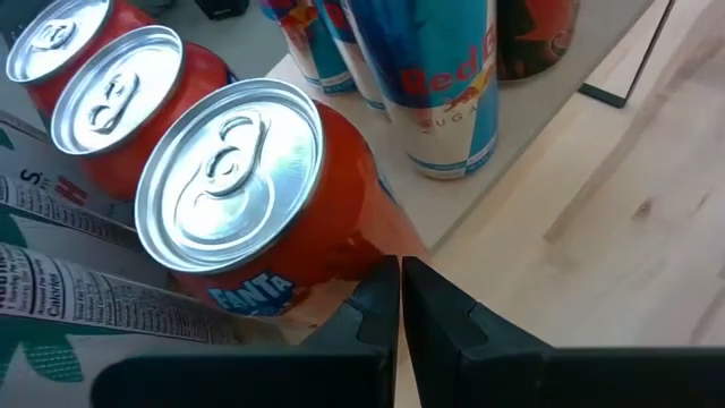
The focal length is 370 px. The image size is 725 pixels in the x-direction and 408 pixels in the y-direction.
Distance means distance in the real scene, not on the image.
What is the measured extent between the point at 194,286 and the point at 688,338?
0.33 metres

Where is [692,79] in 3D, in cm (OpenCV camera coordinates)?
(29.5, -11.5, 32.8)

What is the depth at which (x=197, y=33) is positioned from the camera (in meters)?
2.21

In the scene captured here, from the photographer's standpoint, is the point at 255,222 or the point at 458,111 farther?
the point at 458,111

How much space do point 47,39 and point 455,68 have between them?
173 mm

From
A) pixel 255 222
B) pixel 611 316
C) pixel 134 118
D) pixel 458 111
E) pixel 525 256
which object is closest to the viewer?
pixel 255 222

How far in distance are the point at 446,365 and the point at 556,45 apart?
19.1 cm

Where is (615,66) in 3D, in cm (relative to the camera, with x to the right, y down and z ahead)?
(24.6, -13.9, 35.7)

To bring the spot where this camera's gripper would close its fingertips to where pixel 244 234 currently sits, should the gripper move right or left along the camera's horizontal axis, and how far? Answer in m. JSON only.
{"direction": "left", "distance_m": 0.037}

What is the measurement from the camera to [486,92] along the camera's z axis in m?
0.15

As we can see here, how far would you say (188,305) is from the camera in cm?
14.3

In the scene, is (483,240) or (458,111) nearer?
(458,111)

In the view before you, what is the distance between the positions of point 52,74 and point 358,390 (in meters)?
0.18

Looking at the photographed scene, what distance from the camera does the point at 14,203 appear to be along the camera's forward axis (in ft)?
0.41

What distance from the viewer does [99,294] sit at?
0.11 m

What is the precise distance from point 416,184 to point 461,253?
14.7 centimetres

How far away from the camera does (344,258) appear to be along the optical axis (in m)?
0.09

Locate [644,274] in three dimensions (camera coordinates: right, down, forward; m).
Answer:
(0.215, 0.052, 0.280)

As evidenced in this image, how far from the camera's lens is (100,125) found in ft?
0.39

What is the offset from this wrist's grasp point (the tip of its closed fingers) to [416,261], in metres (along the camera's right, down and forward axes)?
(0.004, -0.004, -0.010)

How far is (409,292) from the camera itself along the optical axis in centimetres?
8.7

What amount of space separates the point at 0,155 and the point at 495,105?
21.1 centimetres

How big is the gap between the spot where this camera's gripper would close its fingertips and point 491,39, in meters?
0.09

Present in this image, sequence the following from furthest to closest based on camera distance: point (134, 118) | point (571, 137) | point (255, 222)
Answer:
point (571, 137), point (134, 118), point (255, 222)

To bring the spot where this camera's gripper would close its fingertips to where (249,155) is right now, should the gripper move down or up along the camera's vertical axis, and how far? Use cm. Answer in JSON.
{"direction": "up", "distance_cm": 3.2}

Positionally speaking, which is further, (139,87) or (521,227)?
(521,227)

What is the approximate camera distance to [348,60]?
19.6cm
